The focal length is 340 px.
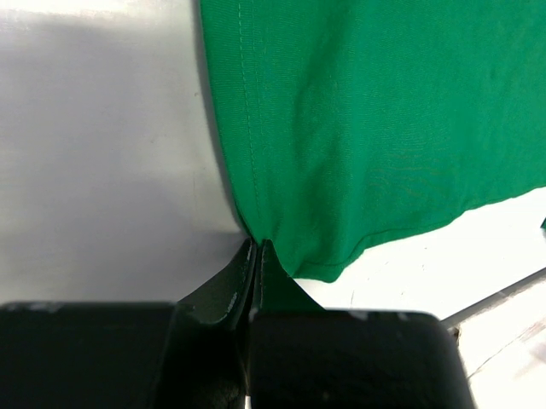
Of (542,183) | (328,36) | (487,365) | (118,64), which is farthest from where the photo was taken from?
(487,365)

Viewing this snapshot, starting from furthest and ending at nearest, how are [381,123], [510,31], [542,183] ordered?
1. [542,183]
2. [510,31]
3. [381,123]

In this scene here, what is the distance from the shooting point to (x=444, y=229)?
9.20 inches

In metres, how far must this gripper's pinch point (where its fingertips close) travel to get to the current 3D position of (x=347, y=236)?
0.05

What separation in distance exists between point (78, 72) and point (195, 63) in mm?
34

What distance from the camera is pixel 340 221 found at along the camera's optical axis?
162 millimetres

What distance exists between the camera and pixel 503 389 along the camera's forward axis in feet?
1.69

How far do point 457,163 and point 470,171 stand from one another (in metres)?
0.02

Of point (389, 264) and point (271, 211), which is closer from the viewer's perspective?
point (271, 211)

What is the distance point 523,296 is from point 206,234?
1.314ft

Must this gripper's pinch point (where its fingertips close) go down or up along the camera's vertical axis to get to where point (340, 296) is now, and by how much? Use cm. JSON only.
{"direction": "down", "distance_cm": 3.6}

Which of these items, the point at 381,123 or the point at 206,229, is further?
the point at 381,123

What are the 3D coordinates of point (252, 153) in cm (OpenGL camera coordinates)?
(-0.7, 2.1, -13.0)

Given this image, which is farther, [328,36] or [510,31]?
[510,31]

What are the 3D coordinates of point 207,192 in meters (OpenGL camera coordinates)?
(-0.025, 0.005, -0.128)

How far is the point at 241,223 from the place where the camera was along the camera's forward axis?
0.467ft

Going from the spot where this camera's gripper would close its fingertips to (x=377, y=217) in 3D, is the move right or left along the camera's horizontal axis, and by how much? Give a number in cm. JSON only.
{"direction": "right", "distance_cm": 6.6}

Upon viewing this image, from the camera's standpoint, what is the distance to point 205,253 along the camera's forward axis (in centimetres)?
13.8

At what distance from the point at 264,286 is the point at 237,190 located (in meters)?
0.05

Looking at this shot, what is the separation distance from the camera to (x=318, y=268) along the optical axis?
17.5 centimetres

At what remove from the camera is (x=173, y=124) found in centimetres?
11.1

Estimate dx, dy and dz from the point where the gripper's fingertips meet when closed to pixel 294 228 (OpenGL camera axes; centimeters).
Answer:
(1.7, 0.7, -0.9)

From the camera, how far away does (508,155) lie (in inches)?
9.21

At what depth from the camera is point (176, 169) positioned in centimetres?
11.8

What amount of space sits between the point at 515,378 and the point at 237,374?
0.67 m

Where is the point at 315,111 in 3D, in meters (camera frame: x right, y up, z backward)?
(0.018, 0.039, -0.137)

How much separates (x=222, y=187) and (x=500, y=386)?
1.921ft
